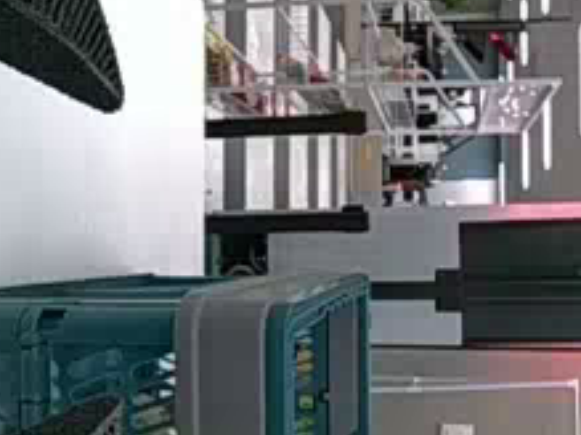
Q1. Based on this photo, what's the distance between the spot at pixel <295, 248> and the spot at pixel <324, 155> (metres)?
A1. 3.29 m

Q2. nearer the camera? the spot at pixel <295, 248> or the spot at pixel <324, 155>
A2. the spot at pixel <295, 248>

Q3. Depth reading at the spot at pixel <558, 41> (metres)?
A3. 5.91 m

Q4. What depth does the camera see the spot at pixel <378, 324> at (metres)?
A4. 2.31 m

